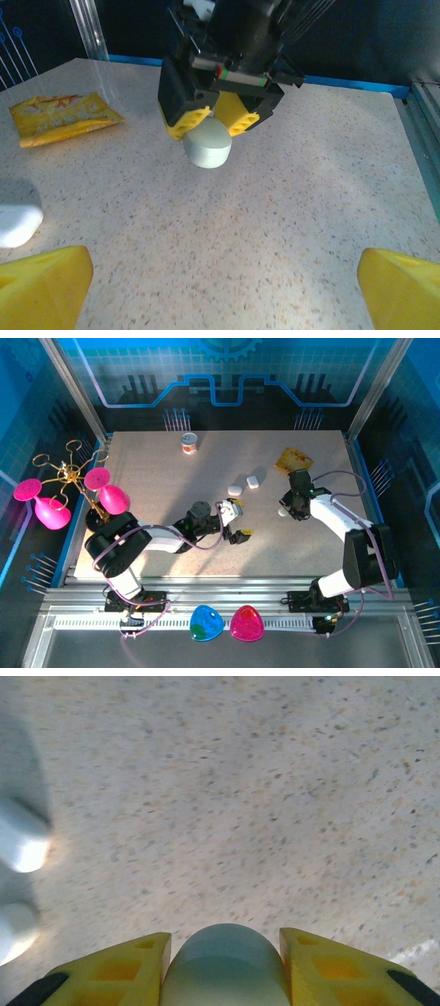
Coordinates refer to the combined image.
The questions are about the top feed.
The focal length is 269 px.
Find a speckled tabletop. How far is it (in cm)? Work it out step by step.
Position in the image: (310, 206)
Opposite edges: (28, 194), (427, 194)
Apparent span = 427 - 28 = 399 px
Physical span ≈ 43.4 cm
Depth = focal length · physical span / apparent span = 269 · 43.4 / 399 = 29.3 cm
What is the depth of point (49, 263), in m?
0.074
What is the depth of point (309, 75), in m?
0.564
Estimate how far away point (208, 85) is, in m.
0.185
